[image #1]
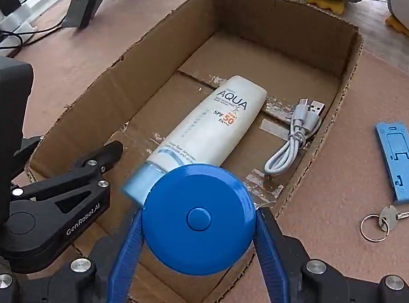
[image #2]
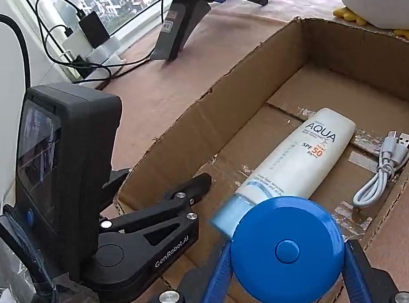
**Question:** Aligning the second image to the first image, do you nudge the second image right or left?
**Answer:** Left

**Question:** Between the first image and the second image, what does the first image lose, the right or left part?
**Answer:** Left

